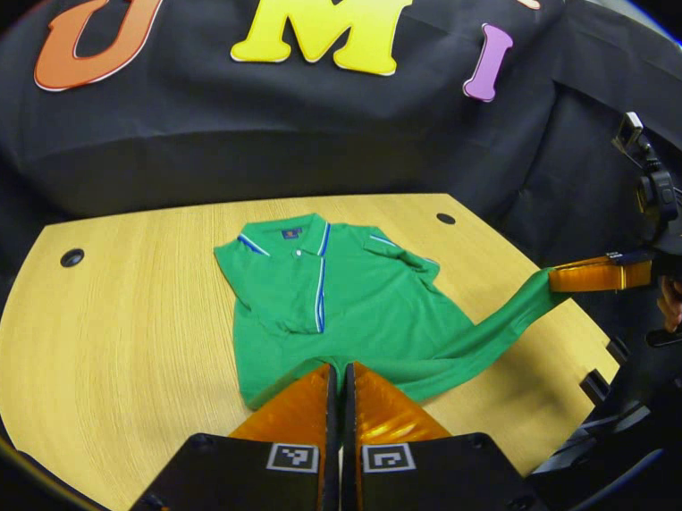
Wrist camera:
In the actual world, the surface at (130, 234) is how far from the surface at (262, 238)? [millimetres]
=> ~263 mm
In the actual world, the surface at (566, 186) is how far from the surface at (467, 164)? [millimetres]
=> ~392 mm
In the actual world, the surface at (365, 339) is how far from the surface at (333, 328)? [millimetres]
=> ~42 mm
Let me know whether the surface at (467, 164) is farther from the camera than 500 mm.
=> yes
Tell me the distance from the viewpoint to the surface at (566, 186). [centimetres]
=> ~72.3 cm
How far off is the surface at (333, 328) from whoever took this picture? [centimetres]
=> ~34.3 cm
